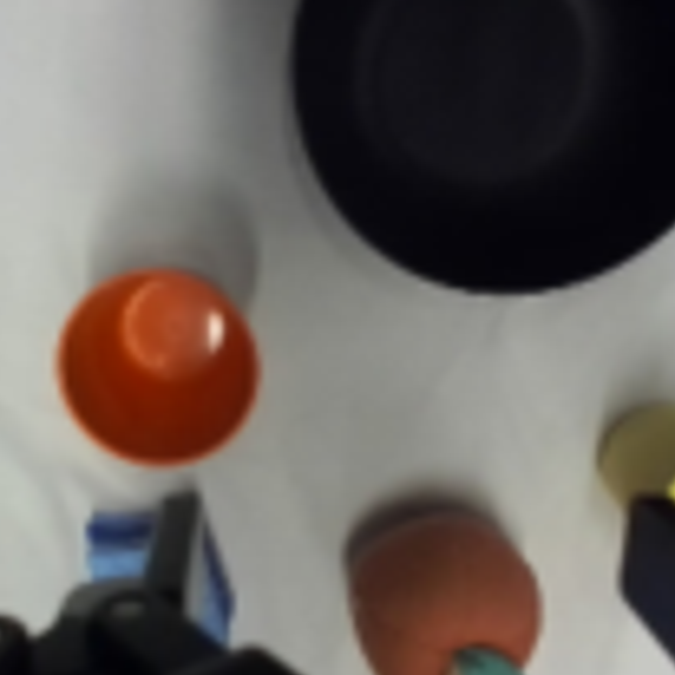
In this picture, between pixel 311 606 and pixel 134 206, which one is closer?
pixel 134 206

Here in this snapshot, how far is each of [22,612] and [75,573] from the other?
39 mm

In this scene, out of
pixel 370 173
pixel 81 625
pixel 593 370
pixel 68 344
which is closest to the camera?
pixel 81 625

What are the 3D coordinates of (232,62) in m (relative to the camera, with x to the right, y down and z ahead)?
(-0.047, -0.122, 0.363)

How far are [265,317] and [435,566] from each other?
0.14 metres

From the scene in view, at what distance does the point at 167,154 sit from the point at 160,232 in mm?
36

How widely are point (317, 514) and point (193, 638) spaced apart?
32.0 centimetres

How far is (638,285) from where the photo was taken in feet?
1.30

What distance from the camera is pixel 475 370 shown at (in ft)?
1.31

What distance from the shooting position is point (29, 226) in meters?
0.37

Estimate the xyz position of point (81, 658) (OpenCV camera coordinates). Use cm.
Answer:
(-3.4, 4.2, 9.9)

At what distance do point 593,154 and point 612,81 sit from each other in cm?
3.2

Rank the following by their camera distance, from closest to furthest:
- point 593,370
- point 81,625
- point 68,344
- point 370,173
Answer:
point 81,625 < point 68,344 < point 370,173 < point 593,370

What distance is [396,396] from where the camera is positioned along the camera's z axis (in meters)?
0.40

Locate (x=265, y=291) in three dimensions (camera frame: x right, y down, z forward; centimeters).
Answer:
(-3.5, -2.2, 38.4)

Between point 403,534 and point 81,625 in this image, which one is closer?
point 81,625

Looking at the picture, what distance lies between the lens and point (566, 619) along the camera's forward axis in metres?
0.43

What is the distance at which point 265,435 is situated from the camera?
1.309 feet

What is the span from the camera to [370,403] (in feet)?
1.31

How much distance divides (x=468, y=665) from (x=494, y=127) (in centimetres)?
24.3

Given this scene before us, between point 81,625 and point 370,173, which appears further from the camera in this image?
point 370,173

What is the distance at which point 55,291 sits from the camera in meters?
0.38

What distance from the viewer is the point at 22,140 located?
0.36 metres
